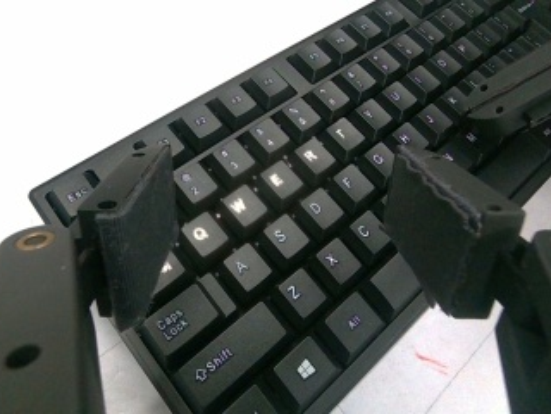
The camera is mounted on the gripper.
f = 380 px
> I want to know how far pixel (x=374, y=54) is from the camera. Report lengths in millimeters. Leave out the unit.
187
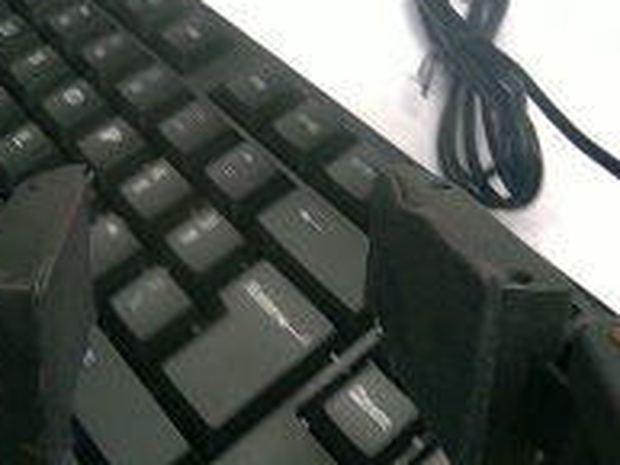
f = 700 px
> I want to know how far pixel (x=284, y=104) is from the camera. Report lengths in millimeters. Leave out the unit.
184
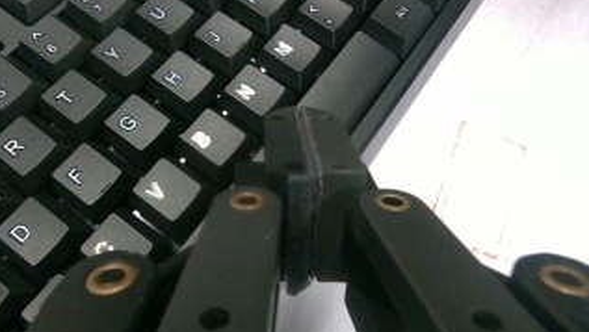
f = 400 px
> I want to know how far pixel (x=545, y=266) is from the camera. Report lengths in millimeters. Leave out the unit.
65
